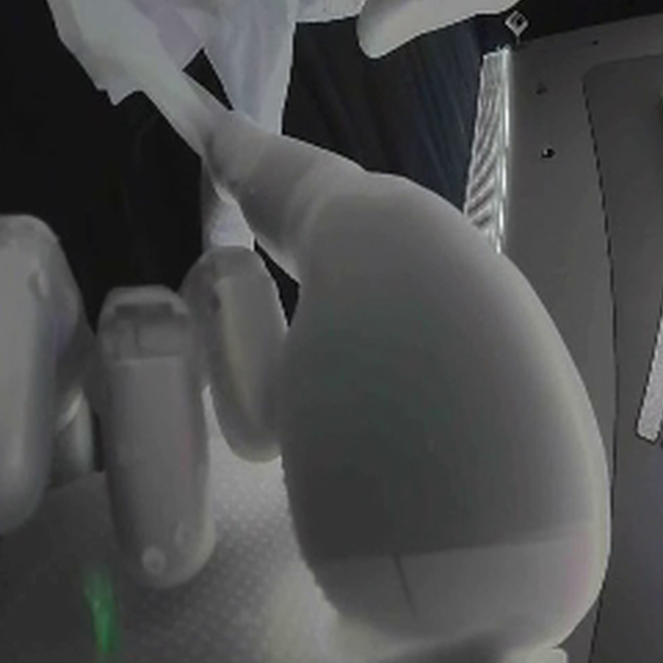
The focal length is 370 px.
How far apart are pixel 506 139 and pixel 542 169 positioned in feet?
1.148

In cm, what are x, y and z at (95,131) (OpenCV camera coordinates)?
(-34.9, -22.7, 44.3)

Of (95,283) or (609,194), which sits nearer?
(95,283)

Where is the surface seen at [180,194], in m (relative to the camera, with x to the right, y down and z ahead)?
(-0.258, -0.184, 0.585)

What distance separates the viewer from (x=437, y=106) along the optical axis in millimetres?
1643

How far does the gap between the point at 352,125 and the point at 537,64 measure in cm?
199.6

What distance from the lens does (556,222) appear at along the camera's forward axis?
1.583m

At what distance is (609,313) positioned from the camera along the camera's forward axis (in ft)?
4.177

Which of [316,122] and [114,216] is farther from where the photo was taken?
[316,122]

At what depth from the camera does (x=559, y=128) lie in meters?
1.790

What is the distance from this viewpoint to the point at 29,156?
367mm

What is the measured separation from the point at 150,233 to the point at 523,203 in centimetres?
181.1

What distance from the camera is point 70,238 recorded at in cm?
43.4

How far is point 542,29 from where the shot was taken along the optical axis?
84.89 inches

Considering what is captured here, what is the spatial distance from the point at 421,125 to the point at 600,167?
3.254ft

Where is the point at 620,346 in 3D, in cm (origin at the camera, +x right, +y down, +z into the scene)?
(109.6, 8.8, 119.6)

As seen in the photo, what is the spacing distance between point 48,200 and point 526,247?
1.817 meters

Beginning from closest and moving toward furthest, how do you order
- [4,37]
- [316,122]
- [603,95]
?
[4,37], [316,122], [603,95]

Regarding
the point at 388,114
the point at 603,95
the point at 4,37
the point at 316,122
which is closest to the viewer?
the point at 4,37

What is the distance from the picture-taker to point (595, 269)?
4.516 feet

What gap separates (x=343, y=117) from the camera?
1.029m

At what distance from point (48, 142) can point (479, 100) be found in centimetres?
262.3
